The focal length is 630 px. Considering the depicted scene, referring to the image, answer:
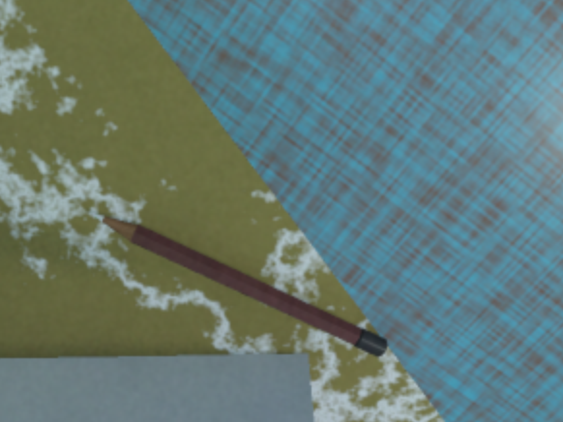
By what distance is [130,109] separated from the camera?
0.686 feet

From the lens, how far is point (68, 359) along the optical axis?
0.768 feet

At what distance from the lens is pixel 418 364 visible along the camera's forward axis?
0.239 m

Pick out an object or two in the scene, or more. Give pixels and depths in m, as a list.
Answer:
- pencil [248, 285]: 0.220 m

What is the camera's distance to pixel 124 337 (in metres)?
0.234

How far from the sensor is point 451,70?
207 millimetres

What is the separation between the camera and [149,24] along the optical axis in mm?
202
